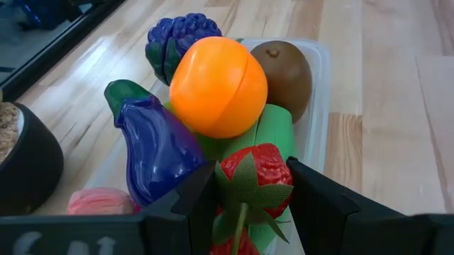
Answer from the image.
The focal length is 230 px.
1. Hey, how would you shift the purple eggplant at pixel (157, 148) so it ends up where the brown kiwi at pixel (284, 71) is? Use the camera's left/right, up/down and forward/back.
right 6.5 cm, up 4.4 cm and forward 4.3 cm
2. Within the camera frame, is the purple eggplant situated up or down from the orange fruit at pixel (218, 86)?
down
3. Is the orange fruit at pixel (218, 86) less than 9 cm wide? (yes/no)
yes
